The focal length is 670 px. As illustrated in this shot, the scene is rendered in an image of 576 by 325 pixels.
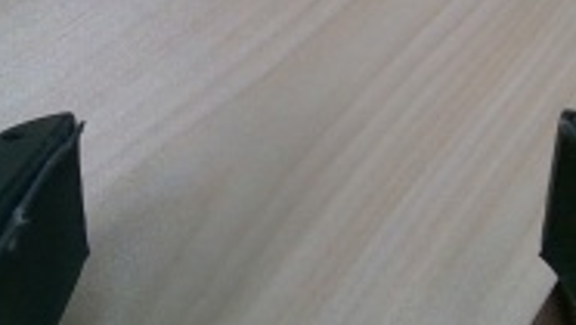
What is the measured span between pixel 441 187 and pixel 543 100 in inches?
1.69

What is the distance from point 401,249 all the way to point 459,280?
0.051 feet

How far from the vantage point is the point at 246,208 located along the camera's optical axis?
0.140 m

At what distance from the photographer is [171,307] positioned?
0.129 meters

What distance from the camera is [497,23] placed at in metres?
0.182

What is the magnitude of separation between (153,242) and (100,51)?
0.042m

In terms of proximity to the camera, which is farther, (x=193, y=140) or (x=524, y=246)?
(x=524, y=246)

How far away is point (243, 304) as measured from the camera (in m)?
0.134

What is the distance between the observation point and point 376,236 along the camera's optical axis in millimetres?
149

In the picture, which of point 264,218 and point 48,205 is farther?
point 264,218

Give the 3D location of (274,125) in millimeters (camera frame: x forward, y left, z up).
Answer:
(148, 3, 8)

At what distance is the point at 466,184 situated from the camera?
0.162 m

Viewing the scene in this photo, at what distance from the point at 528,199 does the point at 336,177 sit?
0.051m

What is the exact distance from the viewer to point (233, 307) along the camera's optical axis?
0.437 ft

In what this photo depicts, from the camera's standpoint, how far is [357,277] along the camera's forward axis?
14.5cm

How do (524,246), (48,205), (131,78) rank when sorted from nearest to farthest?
(48,205) < (131,78) < (524,246)

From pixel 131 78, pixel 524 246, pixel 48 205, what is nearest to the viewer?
pixel 48 205

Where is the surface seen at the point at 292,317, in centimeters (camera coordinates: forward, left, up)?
(13.7, -0.1, -3.1)

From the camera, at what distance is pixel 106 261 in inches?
5.00

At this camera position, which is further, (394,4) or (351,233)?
(394,4)

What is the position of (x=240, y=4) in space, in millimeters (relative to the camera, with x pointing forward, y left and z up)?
(155, 11, 37)

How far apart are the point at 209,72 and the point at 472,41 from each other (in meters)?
0.073

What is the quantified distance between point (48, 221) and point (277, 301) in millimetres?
64
